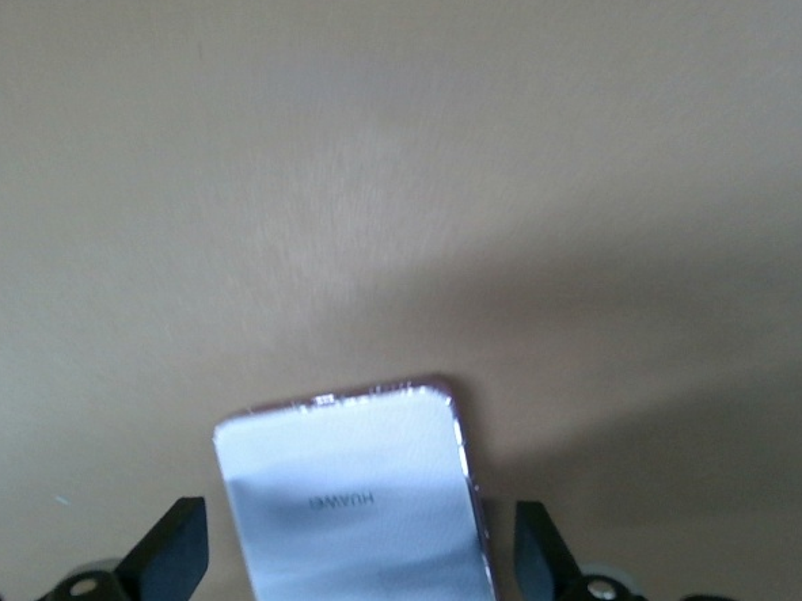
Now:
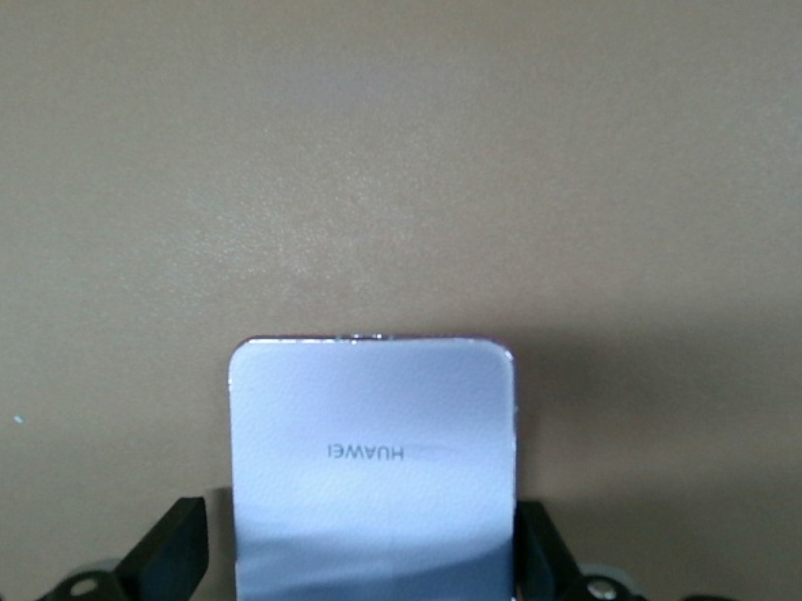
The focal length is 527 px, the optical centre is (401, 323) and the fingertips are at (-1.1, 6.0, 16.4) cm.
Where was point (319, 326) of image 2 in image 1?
[288, 386]
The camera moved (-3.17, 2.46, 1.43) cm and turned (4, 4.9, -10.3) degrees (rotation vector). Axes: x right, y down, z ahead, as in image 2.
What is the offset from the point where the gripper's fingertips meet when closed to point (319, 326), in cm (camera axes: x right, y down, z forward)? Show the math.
Match in image 1: (288, 386)
Lens distortion: small
With the camera's turn undone = (288, 386) rotated by (-4, -4.9, 10.3) degrees = (226, 399)
Disparity in x = 226 - 319 = -93 px
Pixels from centre = 226 - 401 = -175 px
Depth = (focal length * move right - pixels from centre * move ahead) / disparity = (527 * (-3.17) - (-175) * 1.43) / (-93) = (-1670.59 - (-250.25)) / (-93) = -1420.34 / (-93) = 15.3 cm
Right of the camera = (x - centre x) * depth / focal length = (319 - 401) * 15.3 / 527 = -2.4 cm
Down from the camera = (y - centre y) * depth / focal length = (326 - 323) * 15.3 / 527 = 0.1 cm
Offset = (right, down, depth) - fingertips = (-2.4, 0.1, 15.3) - (-1.1, 6.0, 16.4) = (-1.3, -5.9, -1.1) cm
Would the fingertips close on that exact spot? no
